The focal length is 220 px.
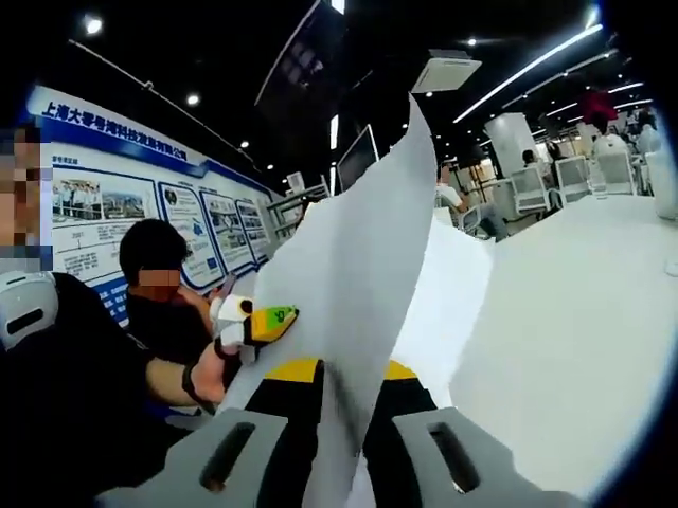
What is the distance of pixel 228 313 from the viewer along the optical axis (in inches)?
9.94

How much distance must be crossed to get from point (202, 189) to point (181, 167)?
1.457 feet

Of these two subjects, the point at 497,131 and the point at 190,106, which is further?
the point at 497,131

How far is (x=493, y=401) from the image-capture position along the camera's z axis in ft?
0.378

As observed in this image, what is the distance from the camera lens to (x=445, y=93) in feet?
9.547

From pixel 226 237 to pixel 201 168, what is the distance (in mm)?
993

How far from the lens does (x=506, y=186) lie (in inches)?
88.24

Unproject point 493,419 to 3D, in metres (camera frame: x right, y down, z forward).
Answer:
(0.111, 0.118, 0.099)

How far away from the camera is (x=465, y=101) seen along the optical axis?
3131 millimetres

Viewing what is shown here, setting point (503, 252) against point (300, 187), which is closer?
point (503, 252)

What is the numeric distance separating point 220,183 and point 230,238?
89.4cm

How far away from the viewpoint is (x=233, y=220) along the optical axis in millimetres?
2950

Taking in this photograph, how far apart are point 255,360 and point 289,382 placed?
142 millimetres

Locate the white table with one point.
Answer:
(572,349)

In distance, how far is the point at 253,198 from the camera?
4.160 meters

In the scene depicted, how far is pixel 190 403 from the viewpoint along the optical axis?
226 millimetres

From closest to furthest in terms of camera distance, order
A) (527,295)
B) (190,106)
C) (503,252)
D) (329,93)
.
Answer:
(527,295) < (503,252) < (329,93) < (190,106)

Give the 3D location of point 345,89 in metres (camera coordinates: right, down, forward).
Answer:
(0.018, -0.482, 0.506)
